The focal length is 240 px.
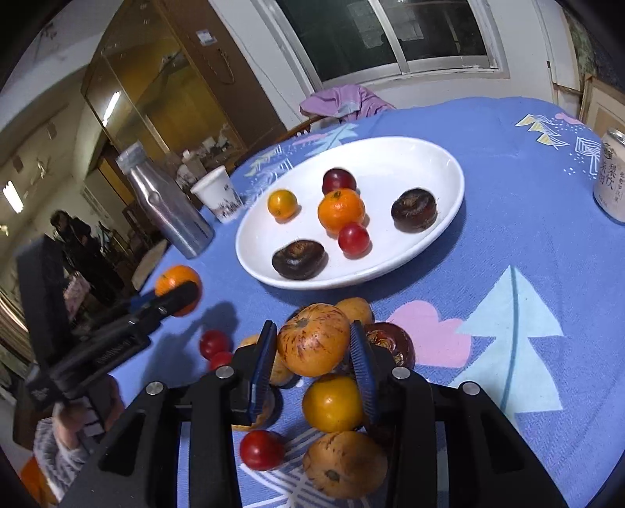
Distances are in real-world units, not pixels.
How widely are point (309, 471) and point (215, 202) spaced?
0.39 metres

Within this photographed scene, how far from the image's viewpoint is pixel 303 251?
0.676 ft

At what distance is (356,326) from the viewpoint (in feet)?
0.37

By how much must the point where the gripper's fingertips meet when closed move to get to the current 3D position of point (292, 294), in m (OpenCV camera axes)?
(-0.021, -0.010, 0.096)

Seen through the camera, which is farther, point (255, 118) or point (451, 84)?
point (255, 118)

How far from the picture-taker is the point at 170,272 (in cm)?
18.2

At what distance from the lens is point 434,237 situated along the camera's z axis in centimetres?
15.0

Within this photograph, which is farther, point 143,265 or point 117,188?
point 117,188

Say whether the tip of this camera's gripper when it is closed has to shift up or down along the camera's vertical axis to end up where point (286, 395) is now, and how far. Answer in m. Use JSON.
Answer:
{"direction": "down", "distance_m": 0.059}

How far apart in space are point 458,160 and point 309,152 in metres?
0.30

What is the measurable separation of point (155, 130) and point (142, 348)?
172.3cm

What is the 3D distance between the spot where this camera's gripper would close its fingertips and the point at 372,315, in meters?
0.05

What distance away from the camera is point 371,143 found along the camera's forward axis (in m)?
0.30

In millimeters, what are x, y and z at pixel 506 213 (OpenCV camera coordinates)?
(184, -51, 172)

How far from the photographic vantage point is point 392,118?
40.8 cm

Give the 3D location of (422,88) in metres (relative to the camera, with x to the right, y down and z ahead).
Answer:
(0.555, -0.917, 0.892)

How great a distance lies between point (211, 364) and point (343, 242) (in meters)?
0.15

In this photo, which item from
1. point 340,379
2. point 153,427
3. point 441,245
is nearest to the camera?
point 153,427

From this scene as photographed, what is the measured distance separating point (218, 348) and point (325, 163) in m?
0.28

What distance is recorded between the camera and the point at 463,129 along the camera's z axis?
294mm

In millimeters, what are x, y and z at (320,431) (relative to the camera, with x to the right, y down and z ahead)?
(4, 110, 132)

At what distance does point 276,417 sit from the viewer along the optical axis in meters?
0.15

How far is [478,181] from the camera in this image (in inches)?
8.38

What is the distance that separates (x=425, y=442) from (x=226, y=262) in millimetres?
315

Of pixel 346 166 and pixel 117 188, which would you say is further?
pixel 117 188

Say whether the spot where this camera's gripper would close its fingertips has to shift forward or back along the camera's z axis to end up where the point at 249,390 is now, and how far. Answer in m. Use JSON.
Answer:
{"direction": "back", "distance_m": 0.059}

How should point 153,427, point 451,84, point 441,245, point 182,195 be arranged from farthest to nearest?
point 451,84
point 182,195
point 441,245
point 153,427
